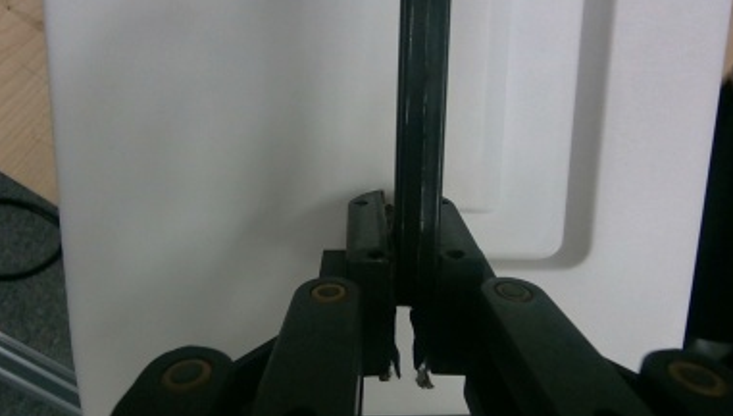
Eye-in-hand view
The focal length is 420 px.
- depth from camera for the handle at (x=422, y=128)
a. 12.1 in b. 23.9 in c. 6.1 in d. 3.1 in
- d
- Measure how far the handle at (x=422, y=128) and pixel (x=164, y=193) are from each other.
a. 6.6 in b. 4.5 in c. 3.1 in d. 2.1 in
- b
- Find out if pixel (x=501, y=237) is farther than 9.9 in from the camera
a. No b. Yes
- a
